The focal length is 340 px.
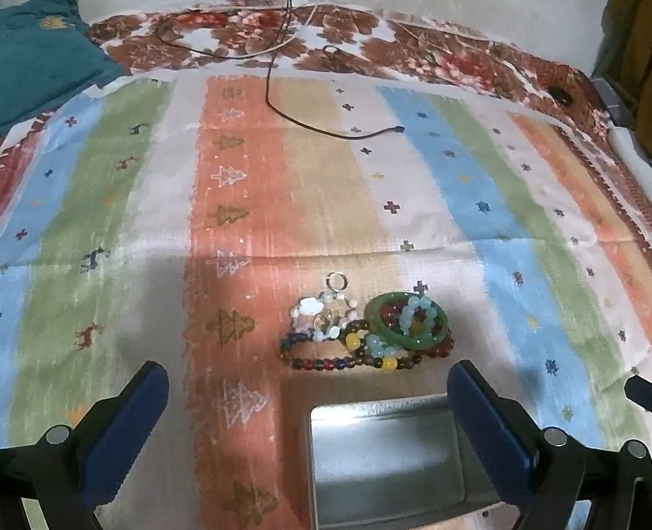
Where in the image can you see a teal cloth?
(19, 65)

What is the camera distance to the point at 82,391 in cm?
21.9

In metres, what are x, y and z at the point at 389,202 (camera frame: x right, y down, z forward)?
(0.077, -0.075, 0.406)

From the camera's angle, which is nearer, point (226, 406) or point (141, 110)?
point (226, 406)

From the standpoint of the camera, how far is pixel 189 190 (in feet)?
1.191

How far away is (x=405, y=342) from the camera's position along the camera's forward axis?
0.285 metres

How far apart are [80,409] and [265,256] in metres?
0.225

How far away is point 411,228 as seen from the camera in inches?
15.24

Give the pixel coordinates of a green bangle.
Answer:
[405, 327]

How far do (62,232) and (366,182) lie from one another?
1.222 feet

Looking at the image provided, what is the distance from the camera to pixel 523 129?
2.109 feet

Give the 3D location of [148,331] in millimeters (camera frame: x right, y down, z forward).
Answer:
(-152, 57, 263)

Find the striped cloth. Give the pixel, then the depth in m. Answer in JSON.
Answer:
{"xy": [79, 214], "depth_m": 0.317}

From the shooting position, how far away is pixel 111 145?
1.281 feet

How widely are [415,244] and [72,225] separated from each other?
0.392 m

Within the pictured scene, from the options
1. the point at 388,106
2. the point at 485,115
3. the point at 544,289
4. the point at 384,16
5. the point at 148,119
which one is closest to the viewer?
the point at 544,289

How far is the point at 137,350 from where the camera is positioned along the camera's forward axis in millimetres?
251

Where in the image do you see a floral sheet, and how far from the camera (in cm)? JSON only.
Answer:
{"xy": [357, 36], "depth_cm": 69.8}

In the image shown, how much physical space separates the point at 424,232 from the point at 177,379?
301 millimetres

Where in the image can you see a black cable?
(312, 128)

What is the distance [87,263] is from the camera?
284 mm

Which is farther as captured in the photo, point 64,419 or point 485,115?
point 485,115
